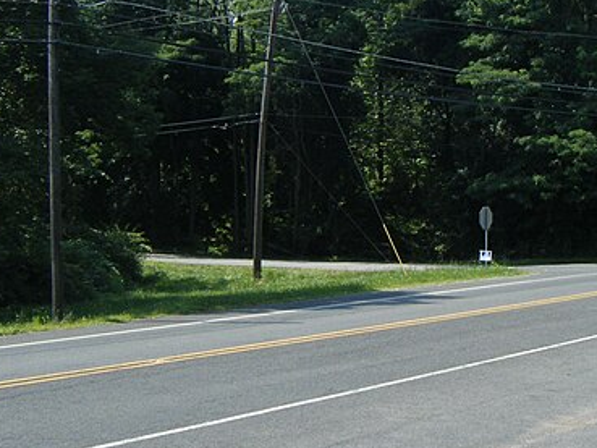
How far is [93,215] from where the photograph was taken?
6148cm

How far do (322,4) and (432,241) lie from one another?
1257 centimetres

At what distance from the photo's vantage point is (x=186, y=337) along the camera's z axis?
18.6m

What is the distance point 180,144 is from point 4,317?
3542cm

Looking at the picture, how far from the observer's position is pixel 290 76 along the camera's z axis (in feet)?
171

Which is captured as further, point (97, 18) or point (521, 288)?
point (97, 18)

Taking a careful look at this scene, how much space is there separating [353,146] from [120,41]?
75.9ft

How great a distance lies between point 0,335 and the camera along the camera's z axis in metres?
20.3

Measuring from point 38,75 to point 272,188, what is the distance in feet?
91.5

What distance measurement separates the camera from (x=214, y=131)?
60396 millimetres

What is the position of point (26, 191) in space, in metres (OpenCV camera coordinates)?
(-7.37, -0.90, 30.42)

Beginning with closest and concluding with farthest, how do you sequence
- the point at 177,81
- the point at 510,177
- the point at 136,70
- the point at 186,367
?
the point at 186,367, the point at 136,70, the point at 510,177, the point at 177,81

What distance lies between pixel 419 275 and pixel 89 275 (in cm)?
991

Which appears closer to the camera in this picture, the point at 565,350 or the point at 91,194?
the point at 565,350

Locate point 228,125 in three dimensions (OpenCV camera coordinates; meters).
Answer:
(-3.67, -5.28, 58.15)

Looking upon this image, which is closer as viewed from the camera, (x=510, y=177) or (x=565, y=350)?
(x=565, y=350)

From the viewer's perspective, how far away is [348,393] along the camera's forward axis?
1309cm

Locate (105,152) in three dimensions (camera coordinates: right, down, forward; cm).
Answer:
(-739, -278, 4275)

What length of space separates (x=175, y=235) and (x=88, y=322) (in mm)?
40589

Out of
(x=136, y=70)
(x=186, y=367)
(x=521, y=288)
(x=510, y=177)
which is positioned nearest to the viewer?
(x=186, y=367)

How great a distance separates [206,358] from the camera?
51.8ft

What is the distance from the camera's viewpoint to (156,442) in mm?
10656

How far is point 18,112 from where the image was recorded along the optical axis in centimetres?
3221
